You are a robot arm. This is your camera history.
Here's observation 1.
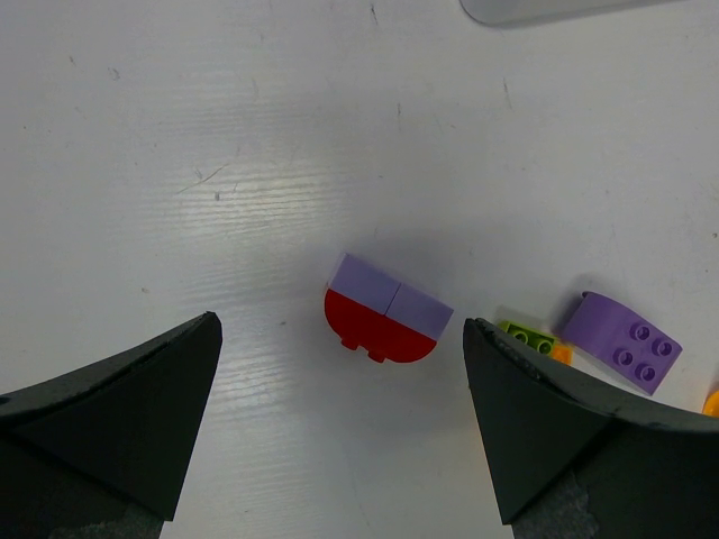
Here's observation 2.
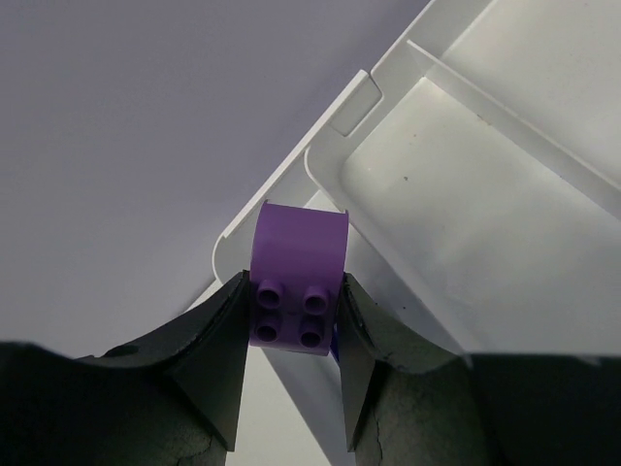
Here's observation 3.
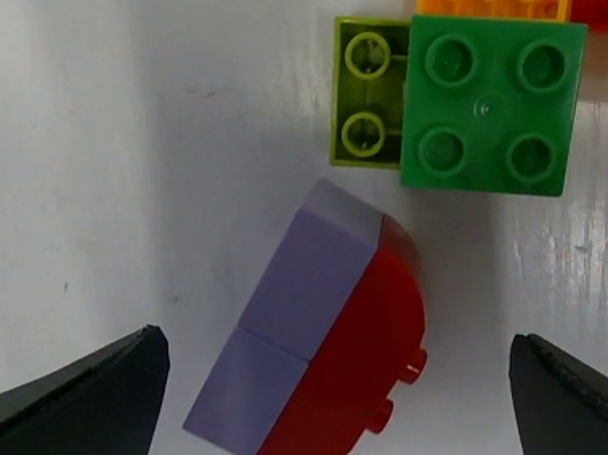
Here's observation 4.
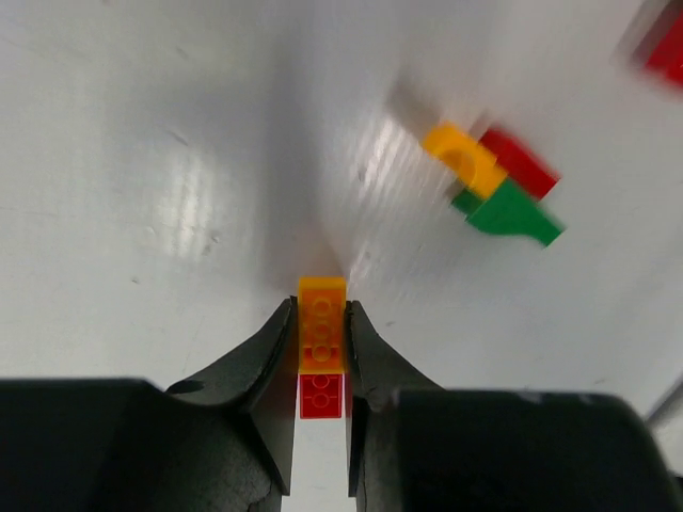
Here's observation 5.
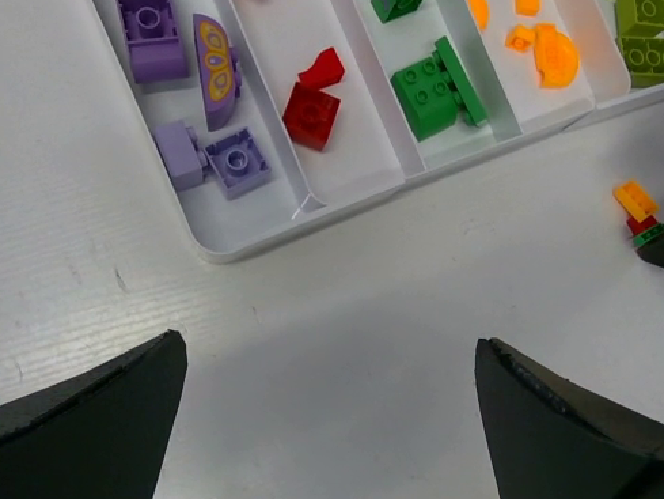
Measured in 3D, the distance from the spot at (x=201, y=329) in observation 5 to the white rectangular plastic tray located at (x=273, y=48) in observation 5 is 19.7 cm.
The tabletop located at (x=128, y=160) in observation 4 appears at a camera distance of 13.2 cm.
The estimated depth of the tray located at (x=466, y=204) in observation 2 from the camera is 18.8 cm.
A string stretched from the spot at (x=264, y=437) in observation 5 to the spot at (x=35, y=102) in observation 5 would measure 25.4 cm.
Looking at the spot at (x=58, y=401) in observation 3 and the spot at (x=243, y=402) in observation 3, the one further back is the spot at (x=243, y=402) in observation 3.
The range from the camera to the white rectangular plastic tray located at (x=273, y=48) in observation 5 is 37.5 cm.
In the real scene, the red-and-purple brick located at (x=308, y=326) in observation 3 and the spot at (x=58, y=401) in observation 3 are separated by 5.6 cm, point to point.
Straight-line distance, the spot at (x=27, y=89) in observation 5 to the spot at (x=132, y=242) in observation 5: 11.5 cm.
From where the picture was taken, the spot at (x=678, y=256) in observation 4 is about 17.8 cm away.
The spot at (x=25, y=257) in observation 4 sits 14.4 cm from the camera.
